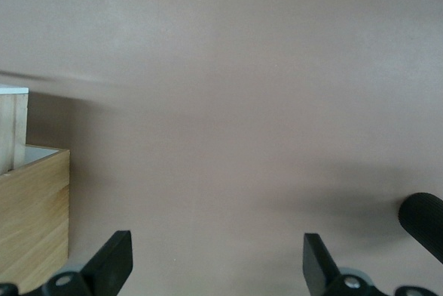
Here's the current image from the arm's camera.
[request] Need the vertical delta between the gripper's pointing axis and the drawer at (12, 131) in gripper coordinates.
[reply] 3 cm up
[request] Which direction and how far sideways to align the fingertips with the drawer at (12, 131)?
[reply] 34 cm to the left
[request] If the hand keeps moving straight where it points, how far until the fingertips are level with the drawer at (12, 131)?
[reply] 29 cm
